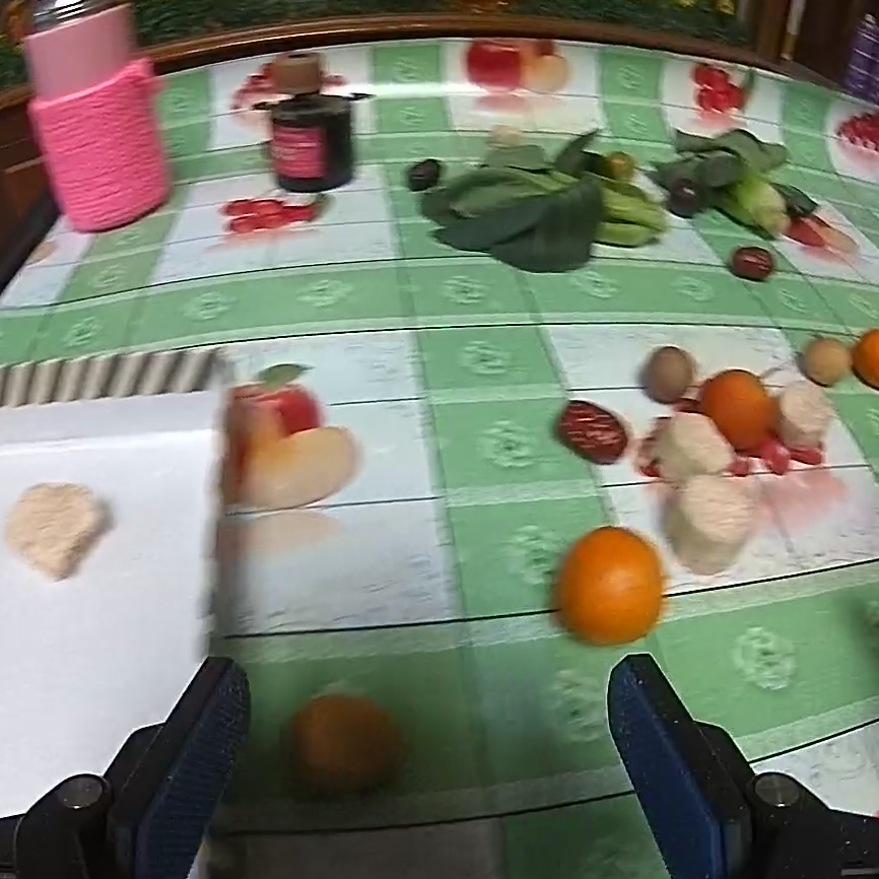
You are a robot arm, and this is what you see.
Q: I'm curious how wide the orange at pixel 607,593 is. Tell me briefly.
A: That'd be about 3.1 cm.
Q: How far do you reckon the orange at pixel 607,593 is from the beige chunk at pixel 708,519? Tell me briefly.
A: My estimate is 5.2 cm.
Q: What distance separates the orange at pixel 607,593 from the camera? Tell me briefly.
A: I'd estimate 16.3 cm.
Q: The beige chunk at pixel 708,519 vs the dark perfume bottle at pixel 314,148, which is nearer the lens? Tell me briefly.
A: Closer: the beige chunk
